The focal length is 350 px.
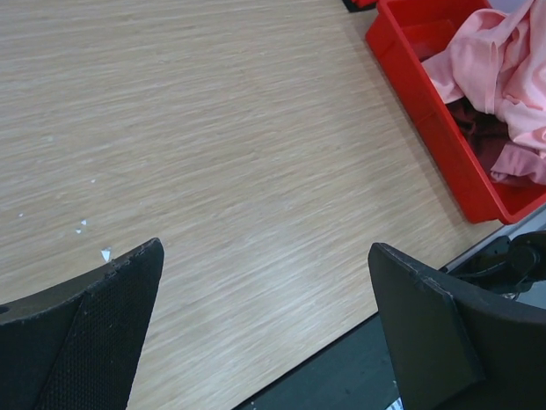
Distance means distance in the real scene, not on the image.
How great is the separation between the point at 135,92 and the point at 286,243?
288 mm

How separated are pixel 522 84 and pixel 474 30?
0.399 feet

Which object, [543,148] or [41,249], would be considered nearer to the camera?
[41,249]

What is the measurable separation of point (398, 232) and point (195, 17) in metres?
0.46

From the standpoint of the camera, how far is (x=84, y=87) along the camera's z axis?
44.4cm

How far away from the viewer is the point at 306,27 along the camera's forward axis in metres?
0.61

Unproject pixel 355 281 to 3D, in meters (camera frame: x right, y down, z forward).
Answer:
(0.118, 0.110, 0.493)

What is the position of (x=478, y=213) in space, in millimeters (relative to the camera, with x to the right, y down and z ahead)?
(344, 14, 568)

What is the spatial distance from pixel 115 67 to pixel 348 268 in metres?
0.43

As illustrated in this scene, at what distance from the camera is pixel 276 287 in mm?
452

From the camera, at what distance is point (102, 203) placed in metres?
0.41

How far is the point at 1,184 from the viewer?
0.38 metres

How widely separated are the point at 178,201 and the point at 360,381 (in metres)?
0.33

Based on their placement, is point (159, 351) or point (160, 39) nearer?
point (159, 351)

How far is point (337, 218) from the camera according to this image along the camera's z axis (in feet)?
1.68

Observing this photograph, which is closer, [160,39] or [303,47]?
[160,39]

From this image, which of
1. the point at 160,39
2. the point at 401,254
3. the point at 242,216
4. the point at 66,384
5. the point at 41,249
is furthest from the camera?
the point at 160,39

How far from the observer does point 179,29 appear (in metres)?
0.52

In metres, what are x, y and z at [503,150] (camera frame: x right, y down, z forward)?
(0.393, -0.092, 0.578)

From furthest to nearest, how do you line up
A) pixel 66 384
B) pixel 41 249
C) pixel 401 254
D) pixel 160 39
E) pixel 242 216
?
1. pixel 160 39
2. pixel 242 216
3. pixel 41 249
4. pixel 401 254
5. pixel 66 384

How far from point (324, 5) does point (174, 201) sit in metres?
0.47

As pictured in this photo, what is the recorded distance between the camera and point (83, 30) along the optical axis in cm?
46.7

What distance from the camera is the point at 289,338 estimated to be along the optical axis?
43.8 cm
